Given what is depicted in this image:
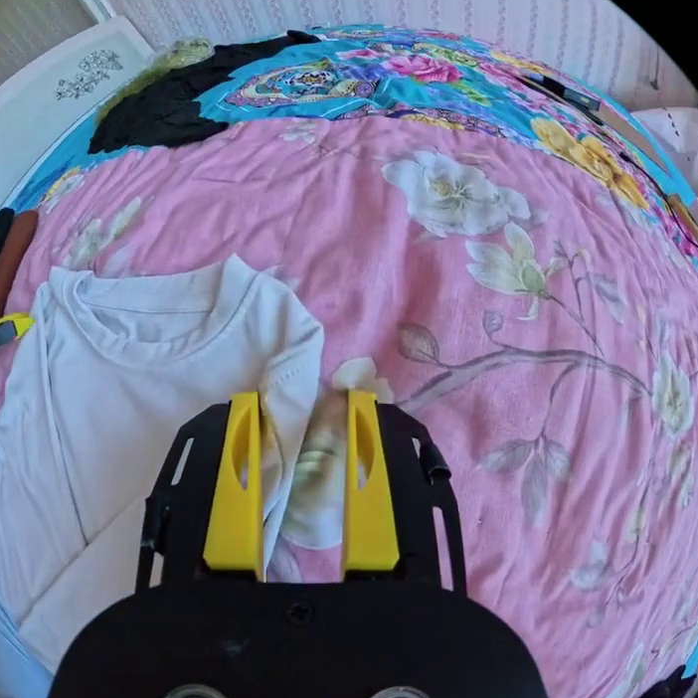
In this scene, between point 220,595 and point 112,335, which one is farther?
point 112,335

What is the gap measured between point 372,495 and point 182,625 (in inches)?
2.23

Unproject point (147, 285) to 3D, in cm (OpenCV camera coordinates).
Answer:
(-15.9, -5.8, 18.8)

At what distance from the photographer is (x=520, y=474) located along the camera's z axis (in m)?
0.129

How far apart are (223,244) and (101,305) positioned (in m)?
0.125

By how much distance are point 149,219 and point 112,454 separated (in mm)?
219

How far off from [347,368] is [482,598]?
0.148 meters

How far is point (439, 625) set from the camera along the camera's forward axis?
0.036m

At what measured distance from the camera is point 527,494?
0.125 m

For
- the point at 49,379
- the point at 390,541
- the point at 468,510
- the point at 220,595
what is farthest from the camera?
the point at 49,379

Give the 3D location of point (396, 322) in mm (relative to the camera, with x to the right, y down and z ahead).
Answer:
(28, -16, 164)

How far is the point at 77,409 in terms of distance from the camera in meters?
0.159

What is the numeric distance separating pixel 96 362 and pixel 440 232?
0.287m

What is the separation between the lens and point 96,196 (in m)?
0.271

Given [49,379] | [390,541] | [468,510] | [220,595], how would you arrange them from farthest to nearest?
[49,379]
[468,510]
[390,541]
[220,595]

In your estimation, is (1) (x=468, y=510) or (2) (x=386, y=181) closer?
(1) (x=468, y=510)

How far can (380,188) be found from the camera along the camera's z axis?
0.670 feet

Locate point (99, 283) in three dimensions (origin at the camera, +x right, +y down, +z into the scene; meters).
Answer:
(-0.220, -0.070, 0.188)

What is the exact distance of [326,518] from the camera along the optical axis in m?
0.122

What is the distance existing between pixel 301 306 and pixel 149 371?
11.8 centimetres

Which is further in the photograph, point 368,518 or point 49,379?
point 49,379

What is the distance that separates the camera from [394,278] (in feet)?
0.570

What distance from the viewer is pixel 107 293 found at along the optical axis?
0.186 m
